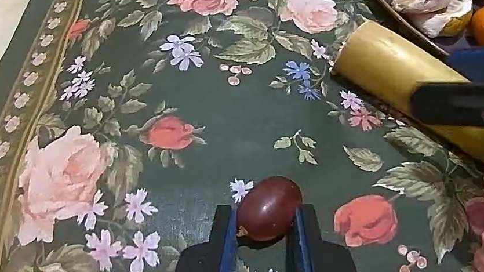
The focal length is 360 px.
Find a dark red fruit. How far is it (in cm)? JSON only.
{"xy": [266, 211], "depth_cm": 11.6}
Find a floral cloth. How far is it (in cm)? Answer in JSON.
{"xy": [163, 75], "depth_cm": 16.6}
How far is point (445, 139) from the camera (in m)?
0.171
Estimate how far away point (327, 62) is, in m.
0.195
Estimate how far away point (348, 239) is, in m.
0.129
